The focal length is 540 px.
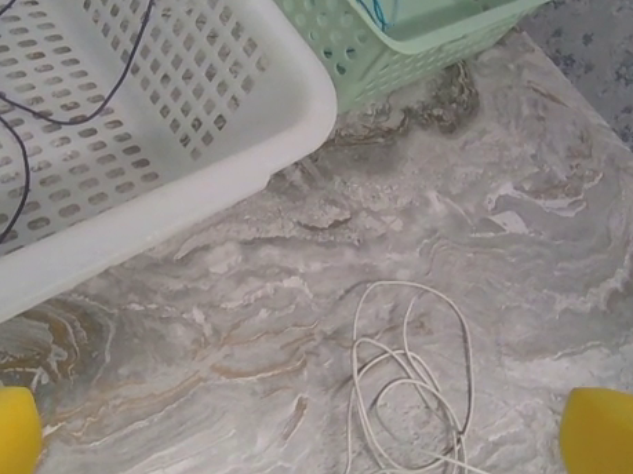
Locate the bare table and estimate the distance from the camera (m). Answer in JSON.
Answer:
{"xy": [615, 243], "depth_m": 0.468}

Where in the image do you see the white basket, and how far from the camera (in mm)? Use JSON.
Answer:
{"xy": [257, 146], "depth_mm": 207}

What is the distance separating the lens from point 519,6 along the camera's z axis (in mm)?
409

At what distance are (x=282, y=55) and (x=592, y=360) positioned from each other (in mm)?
309

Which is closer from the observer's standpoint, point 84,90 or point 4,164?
point 4,164

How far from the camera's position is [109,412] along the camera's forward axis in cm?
23.9

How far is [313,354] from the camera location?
0.297 m

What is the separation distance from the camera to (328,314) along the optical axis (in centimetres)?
31.2

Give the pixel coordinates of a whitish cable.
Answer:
[408, 422]

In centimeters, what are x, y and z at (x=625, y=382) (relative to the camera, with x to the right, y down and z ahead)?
(21.9, 10.3, 39.6)

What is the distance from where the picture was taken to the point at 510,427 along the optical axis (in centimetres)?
33.4

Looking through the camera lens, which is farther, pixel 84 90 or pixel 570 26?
pixel 570 26

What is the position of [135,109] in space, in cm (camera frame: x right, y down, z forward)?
(-10.4, -7.3, 30.3)

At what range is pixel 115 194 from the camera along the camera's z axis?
0.914 ft

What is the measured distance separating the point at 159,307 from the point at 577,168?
0.399m

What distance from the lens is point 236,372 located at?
273mm

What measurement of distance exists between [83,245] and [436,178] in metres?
0.297

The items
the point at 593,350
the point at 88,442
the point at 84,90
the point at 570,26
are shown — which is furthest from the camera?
the point at 570,26

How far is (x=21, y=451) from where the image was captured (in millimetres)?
89

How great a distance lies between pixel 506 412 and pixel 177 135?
25.6 cm
